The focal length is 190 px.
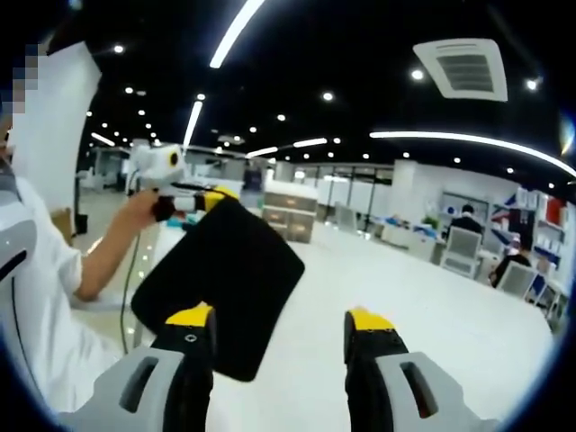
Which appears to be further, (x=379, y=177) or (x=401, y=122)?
(x=379, y=177)

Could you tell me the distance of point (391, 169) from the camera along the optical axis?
4.854 m

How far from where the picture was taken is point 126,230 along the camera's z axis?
0.839ft

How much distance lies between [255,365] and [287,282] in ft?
0.511

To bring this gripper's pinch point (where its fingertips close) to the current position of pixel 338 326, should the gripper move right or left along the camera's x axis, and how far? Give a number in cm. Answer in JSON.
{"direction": "right", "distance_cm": 9.3}

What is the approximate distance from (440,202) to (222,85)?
18.718 feet

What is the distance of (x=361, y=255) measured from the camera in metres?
0.796

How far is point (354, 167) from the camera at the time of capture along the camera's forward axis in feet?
17.528

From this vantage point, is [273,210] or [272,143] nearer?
[273,210]

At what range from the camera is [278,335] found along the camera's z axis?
274 millimetres

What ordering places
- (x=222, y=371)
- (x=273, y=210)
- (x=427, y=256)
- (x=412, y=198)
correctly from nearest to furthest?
(x=222, y=371) < (x=273, y=210) < (x=427, y=256) < (x=412, y=198)

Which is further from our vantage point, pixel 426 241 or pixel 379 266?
pixel 426 241

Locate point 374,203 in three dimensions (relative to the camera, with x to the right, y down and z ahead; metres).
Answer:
(2.732, -0.574, 5.259)

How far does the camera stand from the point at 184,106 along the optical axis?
11.479 feet

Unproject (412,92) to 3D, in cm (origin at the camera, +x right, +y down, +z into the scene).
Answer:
(194.6, -197.5, 186.7)

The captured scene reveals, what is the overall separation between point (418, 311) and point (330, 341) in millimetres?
277

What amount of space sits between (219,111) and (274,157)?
7.840 ft

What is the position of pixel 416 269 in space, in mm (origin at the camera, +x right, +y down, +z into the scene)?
(580, 204, 673)

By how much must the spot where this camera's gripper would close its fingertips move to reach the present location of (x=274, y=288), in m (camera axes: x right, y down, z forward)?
(-0.027, 0.052, 0.171)

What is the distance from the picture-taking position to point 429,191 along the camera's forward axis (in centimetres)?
397.2

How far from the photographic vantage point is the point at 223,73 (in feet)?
7.753

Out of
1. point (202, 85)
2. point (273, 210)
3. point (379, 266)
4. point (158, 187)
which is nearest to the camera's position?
point (158, 187)

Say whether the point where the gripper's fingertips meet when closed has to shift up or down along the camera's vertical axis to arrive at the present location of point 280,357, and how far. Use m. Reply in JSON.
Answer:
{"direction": "down", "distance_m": 0.138}

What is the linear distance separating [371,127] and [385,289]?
13.905ft

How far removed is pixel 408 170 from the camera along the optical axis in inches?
174.56

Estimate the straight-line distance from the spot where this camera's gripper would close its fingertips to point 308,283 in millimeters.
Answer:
364

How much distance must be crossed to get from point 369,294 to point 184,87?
4248 millimetres
